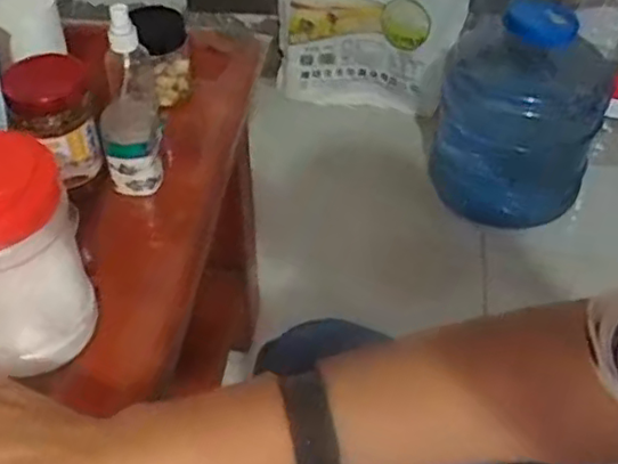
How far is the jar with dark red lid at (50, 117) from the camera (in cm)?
59.3
